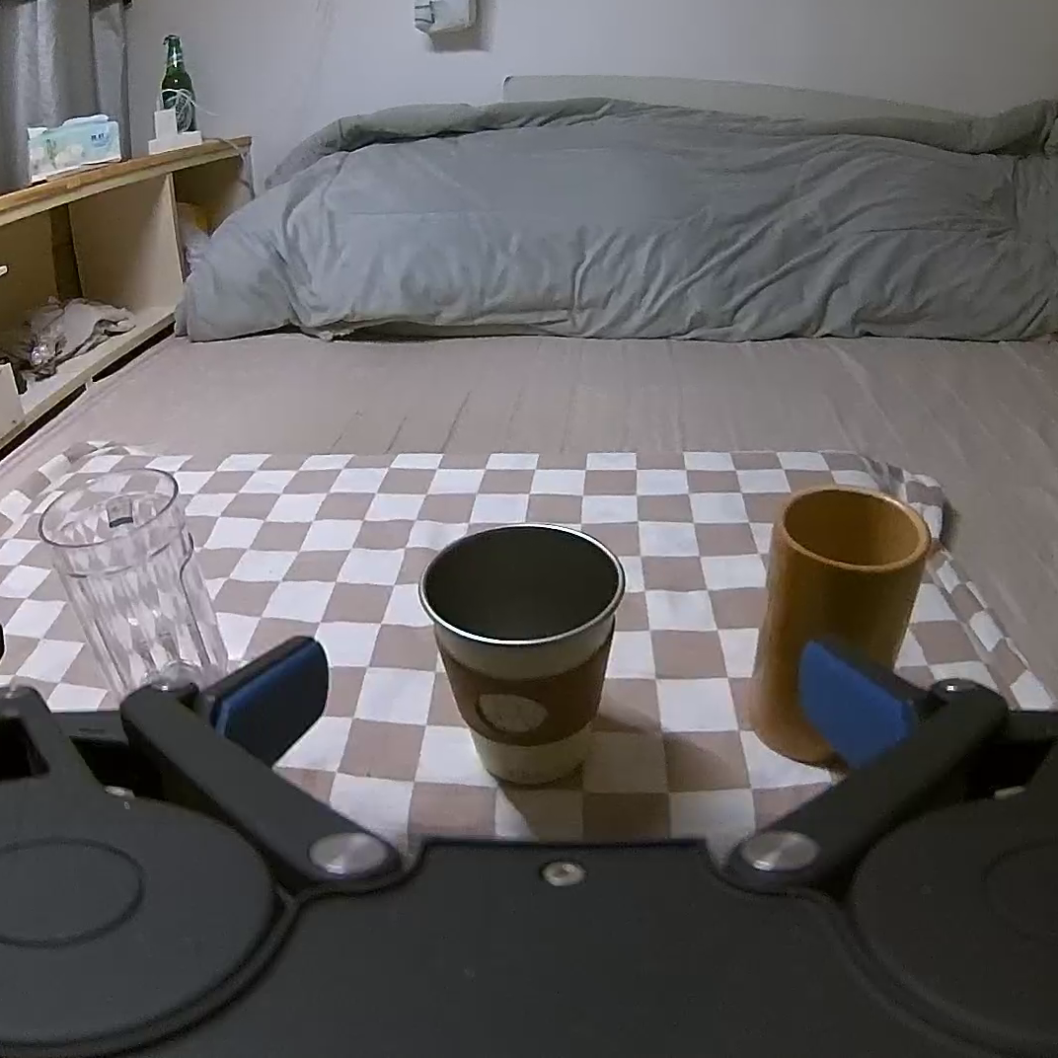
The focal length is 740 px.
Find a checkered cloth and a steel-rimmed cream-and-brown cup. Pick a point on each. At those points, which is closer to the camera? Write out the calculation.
Checkered cloth: pixel (321, 548), depth ~ 49.8 cm
Steel-rimmed cream-and-brown cup: pixel (518, 601), depth ~ 33.3 cm
Compare the depths: 33.3 < 49.8
Answer: steel-rimmed cream-and-brown cup
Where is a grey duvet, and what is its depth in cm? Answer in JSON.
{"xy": [573, 218], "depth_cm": 113.9}
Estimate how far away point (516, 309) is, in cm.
112.8
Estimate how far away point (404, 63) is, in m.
1.328
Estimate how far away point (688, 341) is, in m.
1.126
